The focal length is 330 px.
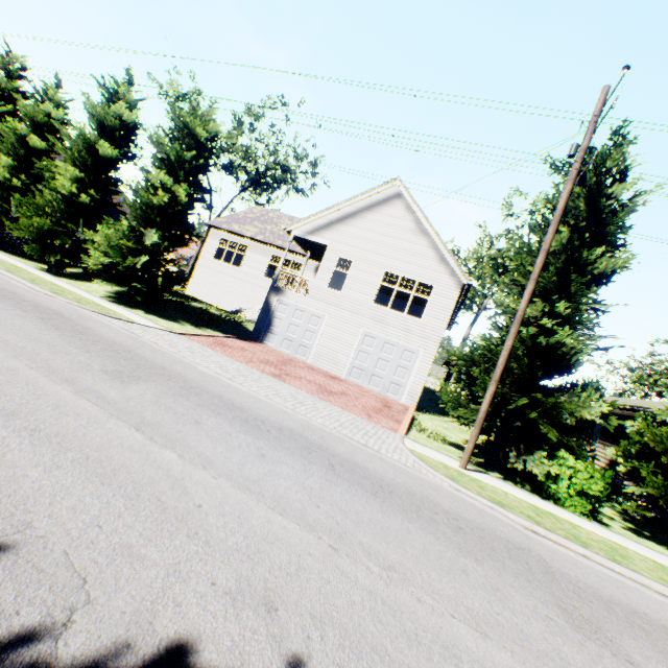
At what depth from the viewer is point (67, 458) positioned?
337 centimetres

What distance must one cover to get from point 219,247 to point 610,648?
30630 millimetres

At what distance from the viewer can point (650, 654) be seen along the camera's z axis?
157 inches

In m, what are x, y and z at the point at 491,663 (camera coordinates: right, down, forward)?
(1.35, 2.84, 2.88)

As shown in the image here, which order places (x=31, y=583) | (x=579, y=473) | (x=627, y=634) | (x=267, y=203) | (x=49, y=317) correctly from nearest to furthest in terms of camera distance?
1. (x=31, y=583)
2. (x=627, y=634)
3. (x=49, y=317)
4. (x=579, y=473)
5. (x=267, y=203)

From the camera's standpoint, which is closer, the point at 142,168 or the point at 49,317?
the point at 49,317

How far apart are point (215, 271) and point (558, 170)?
23.3 meters

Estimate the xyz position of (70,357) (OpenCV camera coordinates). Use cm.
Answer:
(-495, 44, 628)

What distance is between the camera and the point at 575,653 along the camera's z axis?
3.46 metres

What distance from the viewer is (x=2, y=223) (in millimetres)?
20109

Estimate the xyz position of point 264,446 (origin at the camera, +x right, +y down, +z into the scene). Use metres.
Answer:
(-1.18, 1.91, 5.68)

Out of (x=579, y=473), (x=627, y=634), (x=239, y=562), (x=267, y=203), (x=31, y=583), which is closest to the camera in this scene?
(x=31, y=583)

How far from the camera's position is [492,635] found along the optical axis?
3234mm

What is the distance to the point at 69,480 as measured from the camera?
10.1 feet

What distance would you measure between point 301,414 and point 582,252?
386 inches

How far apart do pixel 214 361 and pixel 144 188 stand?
1067 cm

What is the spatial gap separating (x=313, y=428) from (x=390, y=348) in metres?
10.5

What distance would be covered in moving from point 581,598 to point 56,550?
6.38 metres

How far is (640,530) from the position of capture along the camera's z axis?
11070 millimetres

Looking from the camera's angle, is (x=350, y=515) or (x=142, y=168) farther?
(x=142, y=168)

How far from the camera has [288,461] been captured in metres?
5.42

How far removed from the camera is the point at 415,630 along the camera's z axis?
2908mm

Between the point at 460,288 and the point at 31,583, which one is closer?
the point at 31,583
